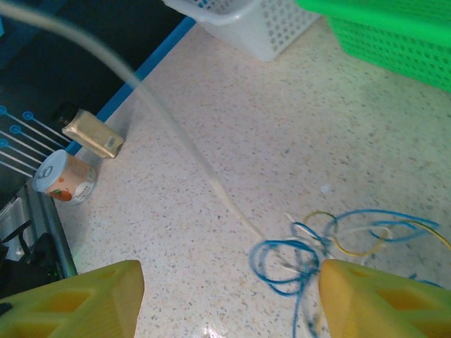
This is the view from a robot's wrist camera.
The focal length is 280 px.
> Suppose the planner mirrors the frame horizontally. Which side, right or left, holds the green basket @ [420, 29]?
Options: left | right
left
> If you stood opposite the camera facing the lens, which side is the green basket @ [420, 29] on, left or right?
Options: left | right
left
